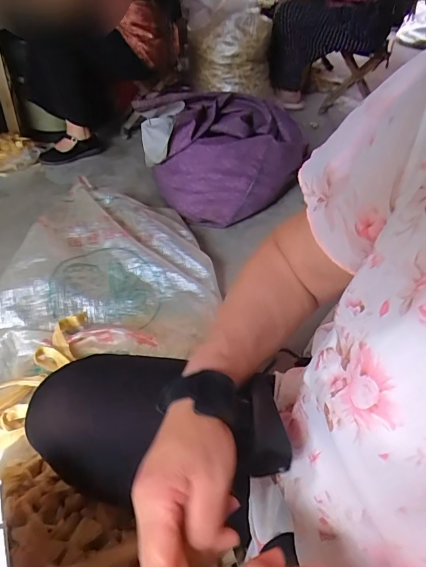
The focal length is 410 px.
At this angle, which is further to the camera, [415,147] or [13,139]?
[13,139]

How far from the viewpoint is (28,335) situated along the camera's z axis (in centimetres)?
82.8

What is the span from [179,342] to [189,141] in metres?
0.741

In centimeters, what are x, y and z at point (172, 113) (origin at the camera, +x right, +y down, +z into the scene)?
(-13.3, -56.3, 134.5)

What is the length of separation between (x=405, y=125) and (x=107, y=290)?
0.798m

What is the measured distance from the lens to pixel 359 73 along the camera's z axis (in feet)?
7.054

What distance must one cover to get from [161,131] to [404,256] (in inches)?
47.03

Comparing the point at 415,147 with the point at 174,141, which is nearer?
the point at 415,147

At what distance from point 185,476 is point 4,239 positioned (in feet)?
3.705

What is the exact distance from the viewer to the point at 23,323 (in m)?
0.875

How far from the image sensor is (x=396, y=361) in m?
0.234

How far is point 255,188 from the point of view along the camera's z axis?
4.277 feet

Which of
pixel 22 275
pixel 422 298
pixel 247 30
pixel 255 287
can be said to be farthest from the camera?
pixel 247 30

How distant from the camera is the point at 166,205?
1.285 meters

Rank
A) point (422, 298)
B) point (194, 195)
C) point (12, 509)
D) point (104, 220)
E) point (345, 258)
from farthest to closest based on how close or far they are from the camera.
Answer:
point (194, 195) → point (104, 220) → point (12, 509) → point (345, 258) → point (422, 298)

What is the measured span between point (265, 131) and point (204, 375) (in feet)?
4.238

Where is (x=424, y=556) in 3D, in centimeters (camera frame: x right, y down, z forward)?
(10.6, 13.7, 20.3)

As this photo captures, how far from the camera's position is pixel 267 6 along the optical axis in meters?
2.180

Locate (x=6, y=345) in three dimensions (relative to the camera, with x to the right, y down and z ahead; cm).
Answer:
(-41.7, 12.5, 82.2)

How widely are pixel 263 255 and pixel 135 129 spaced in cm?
156.5

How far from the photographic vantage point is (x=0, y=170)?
1.400m

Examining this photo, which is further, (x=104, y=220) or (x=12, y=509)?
(x=104, y=220)

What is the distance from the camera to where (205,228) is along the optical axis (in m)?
1.285
